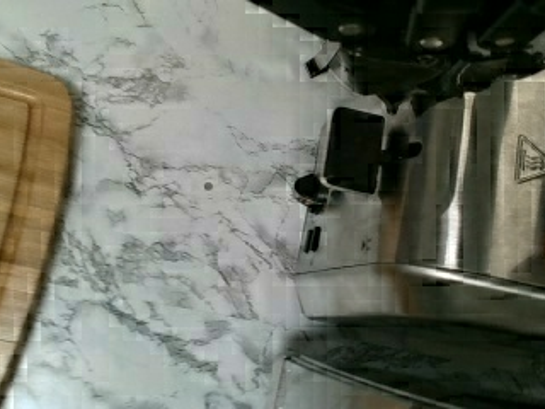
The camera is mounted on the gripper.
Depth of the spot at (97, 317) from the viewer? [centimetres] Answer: The camera is 35.3 centimetres from the spot at (97, 317).
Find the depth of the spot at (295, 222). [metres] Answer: Roughly 0.392 metres.
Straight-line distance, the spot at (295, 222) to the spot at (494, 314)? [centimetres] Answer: Close to 19.2 centimetres.
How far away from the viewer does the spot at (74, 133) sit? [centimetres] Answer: It's about 36.3 centimetres away.
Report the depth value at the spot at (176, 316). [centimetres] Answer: Approximately 36.3 centimetres.
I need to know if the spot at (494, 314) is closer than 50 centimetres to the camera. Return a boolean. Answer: True
